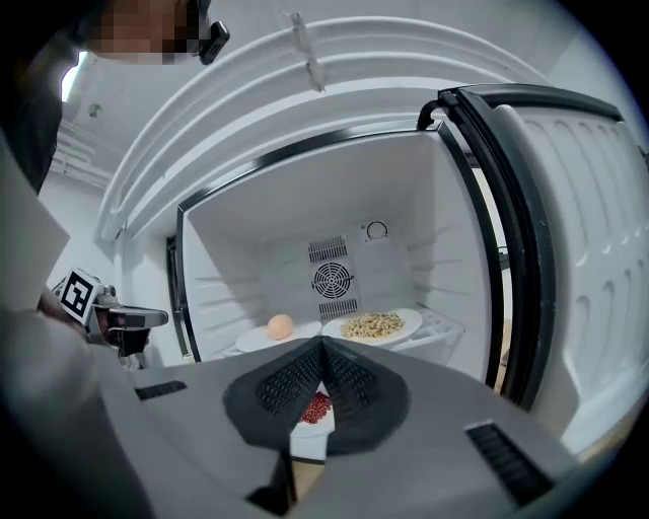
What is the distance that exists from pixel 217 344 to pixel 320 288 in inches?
9.22

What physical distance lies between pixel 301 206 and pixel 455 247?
0.234 metres

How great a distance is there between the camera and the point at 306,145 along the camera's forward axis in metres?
0.152

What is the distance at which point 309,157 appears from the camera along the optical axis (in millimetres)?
154

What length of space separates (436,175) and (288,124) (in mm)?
1026

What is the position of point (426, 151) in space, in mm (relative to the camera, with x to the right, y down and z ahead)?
(123, -133, 140)

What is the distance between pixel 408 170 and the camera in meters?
0.178

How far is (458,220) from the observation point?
0.438ft

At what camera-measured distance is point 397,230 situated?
31.7 centimetres

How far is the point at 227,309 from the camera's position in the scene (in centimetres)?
24.5

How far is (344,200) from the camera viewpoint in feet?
0.832

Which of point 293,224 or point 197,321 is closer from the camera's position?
point 197,321

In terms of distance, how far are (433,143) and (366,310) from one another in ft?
1.047

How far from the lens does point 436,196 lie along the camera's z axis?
0.160 m

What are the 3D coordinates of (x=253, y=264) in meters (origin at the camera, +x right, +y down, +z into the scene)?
(-0.167, 0.005, 0.341)

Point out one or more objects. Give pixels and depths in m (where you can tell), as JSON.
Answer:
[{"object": "open fridge", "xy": [255, 265], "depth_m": 0.348}, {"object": "fridge door", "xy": [588, 265]}]

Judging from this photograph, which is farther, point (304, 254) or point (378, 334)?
point (304, 254)

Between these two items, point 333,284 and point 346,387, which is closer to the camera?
point 346,387
